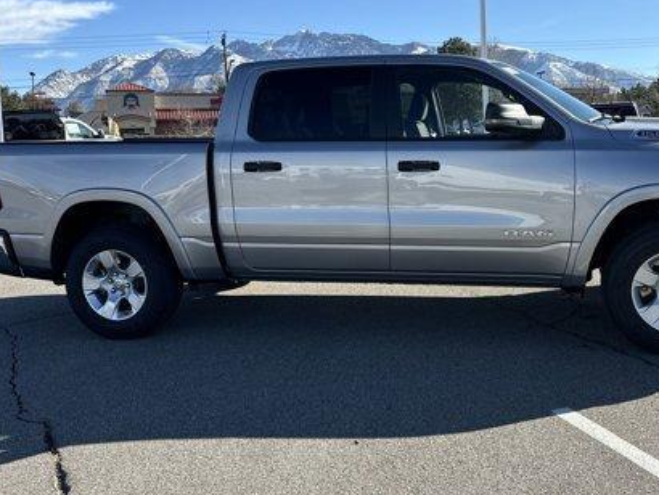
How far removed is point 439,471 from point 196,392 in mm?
1787

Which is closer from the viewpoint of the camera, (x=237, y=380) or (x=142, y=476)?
(x=142, y=476)

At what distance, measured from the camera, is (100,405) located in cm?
472

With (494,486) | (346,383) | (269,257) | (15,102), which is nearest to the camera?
(494,486)

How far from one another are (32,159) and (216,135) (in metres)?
1.46

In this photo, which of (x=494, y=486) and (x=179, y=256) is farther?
(x=179, y=256)

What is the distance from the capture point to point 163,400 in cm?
474

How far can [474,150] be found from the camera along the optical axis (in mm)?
5118

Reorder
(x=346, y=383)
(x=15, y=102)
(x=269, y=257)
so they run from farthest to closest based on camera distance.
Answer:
(x=15, y=102) > (x=269, y=257) > (x=346, y=383)

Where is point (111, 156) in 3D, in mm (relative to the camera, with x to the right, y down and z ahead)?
(-1599, -675, 5912)

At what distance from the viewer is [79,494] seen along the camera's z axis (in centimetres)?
365

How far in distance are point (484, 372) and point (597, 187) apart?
4.53 feet

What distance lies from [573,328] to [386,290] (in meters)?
2.07

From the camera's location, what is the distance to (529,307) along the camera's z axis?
253 inches

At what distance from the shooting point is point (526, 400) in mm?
4399

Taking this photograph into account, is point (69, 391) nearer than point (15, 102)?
Yes

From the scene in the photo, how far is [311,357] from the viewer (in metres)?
5.40

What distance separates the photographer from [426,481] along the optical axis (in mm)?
3533

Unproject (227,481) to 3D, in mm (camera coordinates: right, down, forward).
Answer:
(-455, 1053, 3660)

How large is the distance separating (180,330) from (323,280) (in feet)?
4.32

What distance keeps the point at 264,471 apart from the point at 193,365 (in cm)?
176

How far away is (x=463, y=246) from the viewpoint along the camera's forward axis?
522 cm

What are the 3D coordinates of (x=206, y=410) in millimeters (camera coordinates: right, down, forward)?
(-683, 911, 4534)
